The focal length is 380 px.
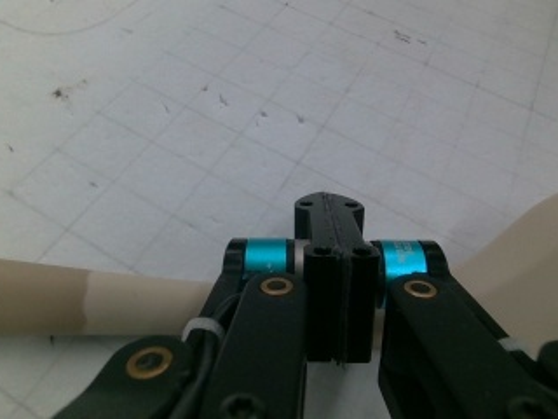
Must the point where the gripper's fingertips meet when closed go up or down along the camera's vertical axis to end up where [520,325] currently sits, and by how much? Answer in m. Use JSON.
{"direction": "down", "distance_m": 0.021}

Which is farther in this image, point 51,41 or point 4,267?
point 51,41

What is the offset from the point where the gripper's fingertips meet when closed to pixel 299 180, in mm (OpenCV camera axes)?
(-6, -17, 16)

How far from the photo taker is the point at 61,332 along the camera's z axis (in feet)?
0.317

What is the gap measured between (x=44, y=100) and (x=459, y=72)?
0.551ft

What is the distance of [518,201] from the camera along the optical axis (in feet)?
0.434

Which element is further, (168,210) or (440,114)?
(440,114)

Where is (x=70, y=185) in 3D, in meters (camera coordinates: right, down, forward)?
(-0.066, -0.007, 0.121)

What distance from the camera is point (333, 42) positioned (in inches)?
6.58

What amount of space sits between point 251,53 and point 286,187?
0.223 feet

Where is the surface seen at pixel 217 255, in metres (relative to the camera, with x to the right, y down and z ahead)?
(-0.018, 0.014, 0.113)

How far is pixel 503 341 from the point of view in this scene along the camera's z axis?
2.34 inches

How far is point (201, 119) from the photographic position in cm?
13.9

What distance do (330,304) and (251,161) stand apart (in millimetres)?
70

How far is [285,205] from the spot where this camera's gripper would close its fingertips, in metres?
0.018

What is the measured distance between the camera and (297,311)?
0.204ft

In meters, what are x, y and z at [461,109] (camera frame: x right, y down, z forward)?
(0.075, -0.041, 0.153)

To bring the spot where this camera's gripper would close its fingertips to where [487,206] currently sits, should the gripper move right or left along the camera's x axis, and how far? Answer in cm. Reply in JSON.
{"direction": "right", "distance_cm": 6.0}

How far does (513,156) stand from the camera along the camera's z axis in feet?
0.469

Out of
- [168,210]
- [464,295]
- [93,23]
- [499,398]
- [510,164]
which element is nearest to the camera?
[499,398]

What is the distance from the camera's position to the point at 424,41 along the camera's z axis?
0.571 feet

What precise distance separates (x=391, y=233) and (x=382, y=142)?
38mm

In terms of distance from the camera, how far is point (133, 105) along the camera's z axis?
0.140 meters

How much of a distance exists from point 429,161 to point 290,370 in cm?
11.1

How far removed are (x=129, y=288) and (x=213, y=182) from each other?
0.165 ft

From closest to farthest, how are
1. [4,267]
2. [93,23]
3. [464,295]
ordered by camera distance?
1. [464,295]
2. [4,267]
3. [93,23]

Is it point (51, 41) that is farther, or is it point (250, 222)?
point (51, 41)
